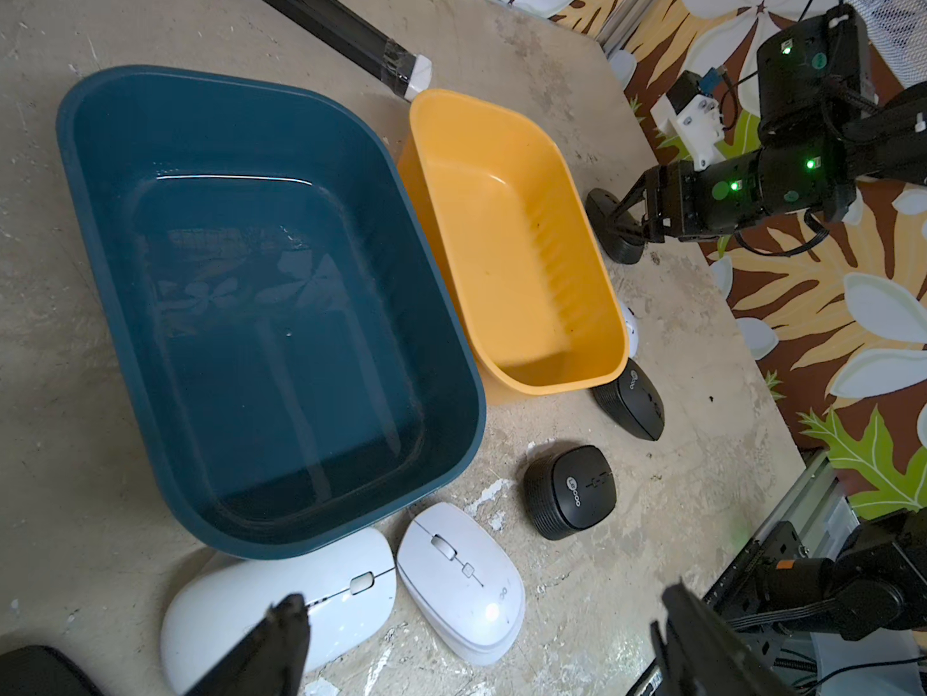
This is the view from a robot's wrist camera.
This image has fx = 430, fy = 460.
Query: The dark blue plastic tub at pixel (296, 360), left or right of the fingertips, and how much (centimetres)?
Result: 12.5 centimetres left.
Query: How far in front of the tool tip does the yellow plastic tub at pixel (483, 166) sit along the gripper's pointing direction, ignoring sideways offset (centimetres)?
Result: It's 38.8 centimetres.
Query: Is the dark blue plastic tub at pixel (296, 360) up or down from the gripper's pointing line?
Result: It's down.
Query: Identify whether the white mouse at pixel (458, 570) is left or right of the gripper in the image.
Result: Left, as far as I can tell.
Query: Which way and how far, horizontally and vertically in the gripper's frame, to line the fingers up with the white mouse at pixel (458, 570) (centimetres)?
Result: You'd move 2.2 centimetres left and 12.9 centimetres down.
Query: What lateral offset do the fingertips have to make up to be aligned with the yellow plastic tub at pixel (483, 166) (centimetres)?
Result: Around 1.0 centimetres left.
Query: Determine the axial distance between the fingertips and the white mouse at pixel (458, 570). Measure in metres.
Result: Looks like 0.119 metres.
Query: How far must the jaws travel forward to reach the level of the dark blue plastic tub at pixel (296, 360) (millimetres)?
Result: That'd be 184 millimetres.
